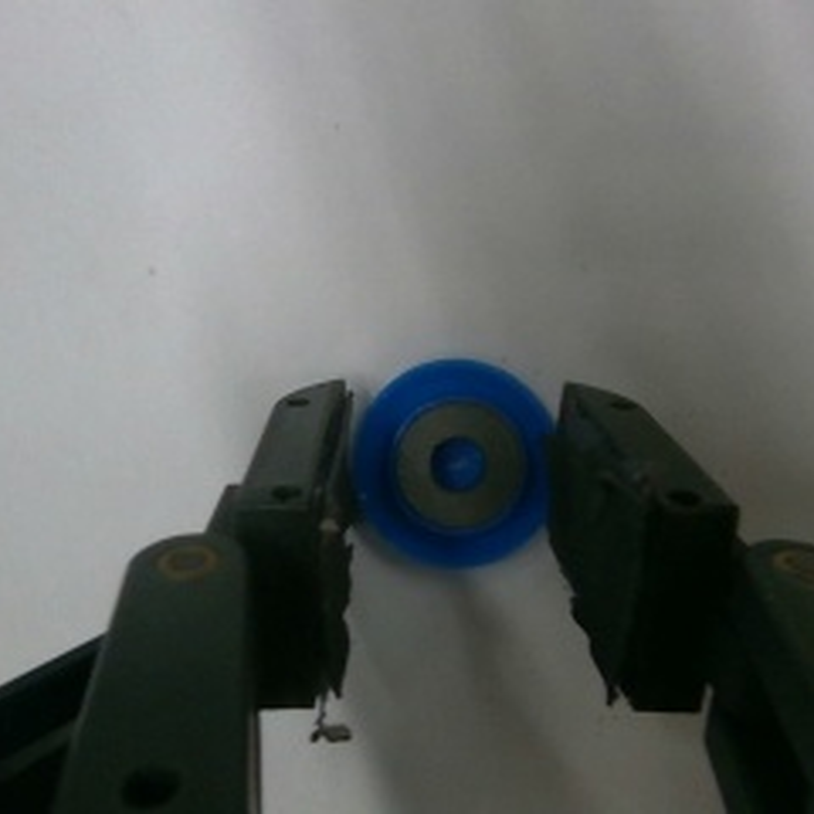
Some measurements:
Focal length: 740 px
Planning a pinch grasp on the blue round wheel: how wide is it? (Unit: centimeters) Answer in JSON.
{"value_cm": 2.3}
